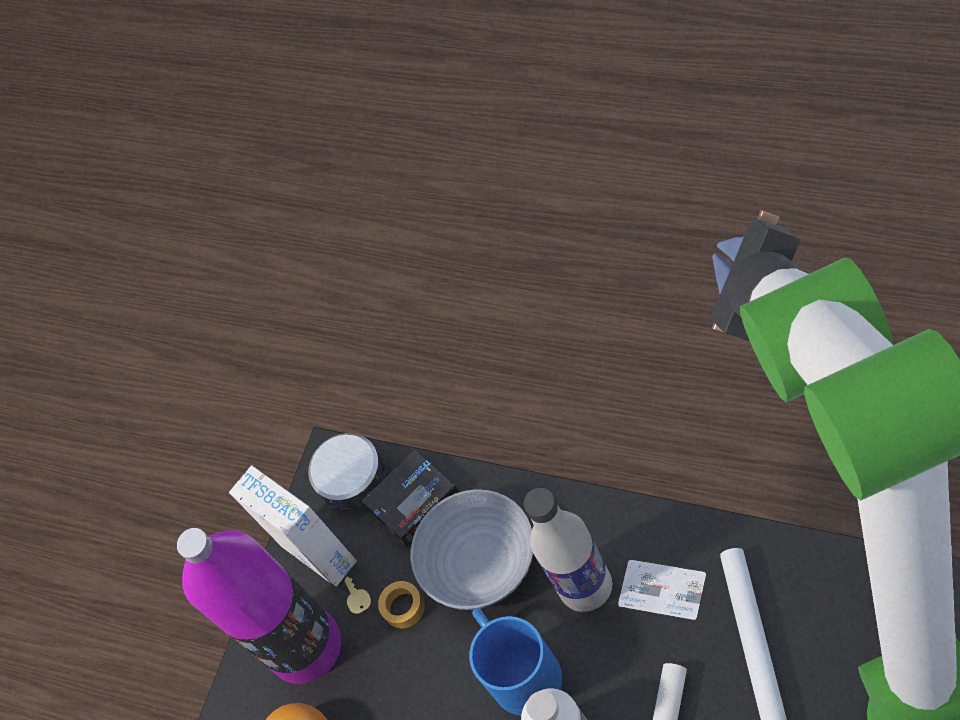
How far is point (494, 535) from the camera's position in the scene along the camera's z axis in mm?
1757

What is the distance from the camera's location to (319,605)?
1.71 meters

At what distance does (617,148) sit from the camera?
10.210 ft

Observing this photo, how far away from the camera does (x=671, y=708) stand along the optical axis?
5.230 ft

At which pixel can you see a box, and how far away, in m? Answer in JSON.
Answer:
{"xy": [293, 525], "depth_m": 1.648}

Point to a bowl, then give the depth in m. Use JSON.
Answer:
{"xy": [472, 549], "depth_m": 1.756}

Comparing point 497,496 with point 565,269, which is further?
point 565,269

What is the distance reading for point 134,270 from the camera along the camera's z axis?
10.750 feet

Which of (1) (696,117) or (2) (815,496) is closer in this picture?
(2) (815,496)

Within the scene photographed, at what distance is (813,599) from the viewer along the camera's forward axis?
1.64m

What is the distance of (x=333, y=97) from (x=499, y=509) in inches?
70.98

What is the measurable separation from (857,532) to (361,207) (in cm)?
121.0

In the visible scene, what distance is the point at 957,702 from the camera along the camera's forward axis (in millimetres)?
1402

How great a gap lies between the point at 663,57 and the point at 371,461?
1643 millimetres

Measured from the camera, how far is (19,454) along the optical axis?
3.13m

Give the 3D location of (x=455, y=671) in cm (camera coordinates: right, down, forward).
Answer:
(-2.7, 33.7, 169.7)

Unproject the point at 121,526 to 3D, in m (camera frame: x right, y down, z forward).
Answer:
(-0.682, 0.317, 2.986)

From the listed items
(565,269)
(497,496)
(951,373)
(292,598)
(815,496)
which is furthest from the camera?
(565,269)

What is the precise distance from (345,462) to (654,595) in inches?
15.42
